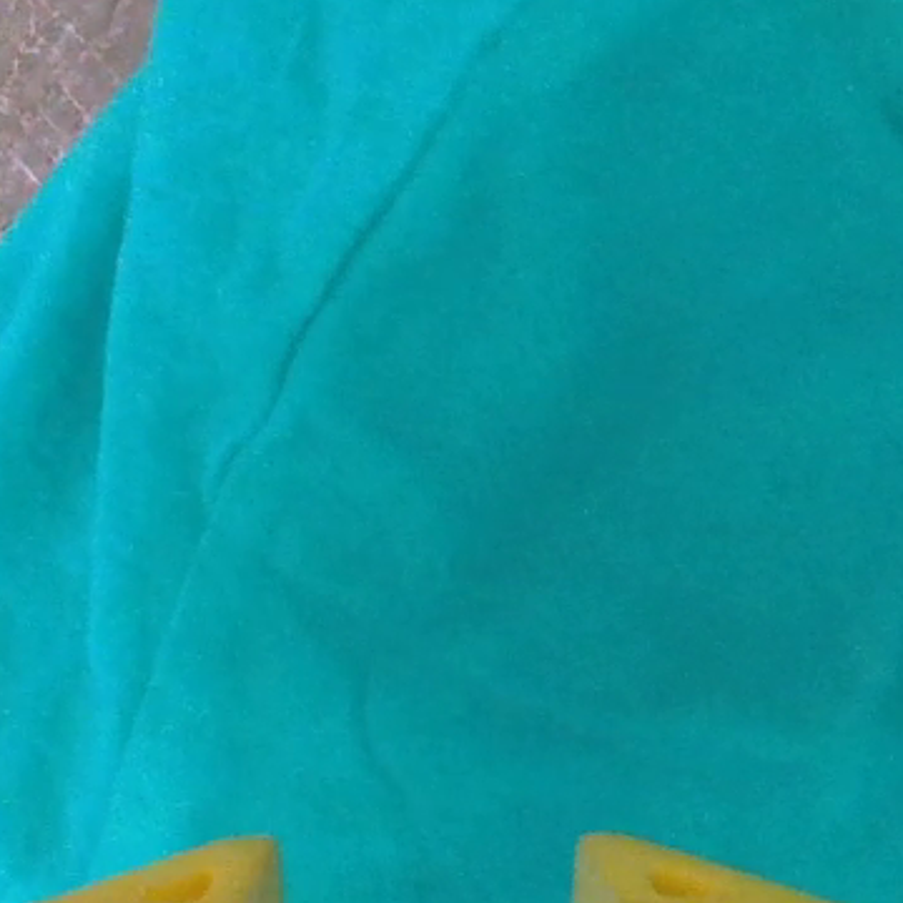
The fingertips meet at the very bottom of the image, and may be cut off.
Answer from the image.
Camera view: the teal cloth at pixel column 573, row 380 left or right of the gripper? right
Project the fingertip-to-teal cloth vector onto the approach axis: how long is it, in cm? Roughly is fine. 4 centimetres
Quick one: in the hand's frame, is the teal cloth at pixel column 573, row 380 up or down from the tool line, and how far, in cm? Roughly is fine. 4 centimetres up
